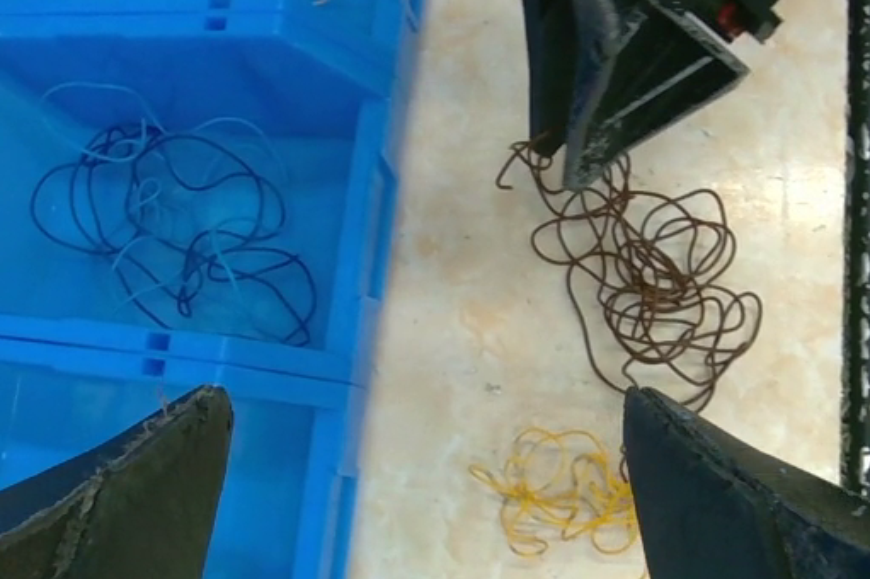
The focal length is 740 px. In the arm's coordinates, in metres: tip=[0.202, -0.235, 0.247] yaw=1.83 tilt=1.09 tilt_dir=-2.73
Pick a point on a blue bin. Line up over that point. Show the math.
Blue bin: at (7, 84)
Spot straight below the gripper: (554, 439)
Error right in the image: about -0.275 m
Error up in the image: about 0.187 m
Image right, in the arm's axes = (cos(yaw), sin(yaw)) = (cos(1.83), sin(1.83)) = (-0.256, 0.967)
Image up, in the arm's axes = (-sin(yaw), cos(yaw)) = (-0.967, -0.256)
Move = error right * image right + error up * image up = -0.275 * (-0.256, 0.967) + 0.187 * (-0.967, -0.256) = (-0.110, -0.314) m
New position = tip + move = (0.202, -0.235) + (-0.110, -0.314) = (0.092, -0.549) m
Length of the move = sqrt((-0.110)^2 + (-0.314)^2) = 0.333 m
Already lined up (within 0.02 m)? 0.333 >= 0.02, so no
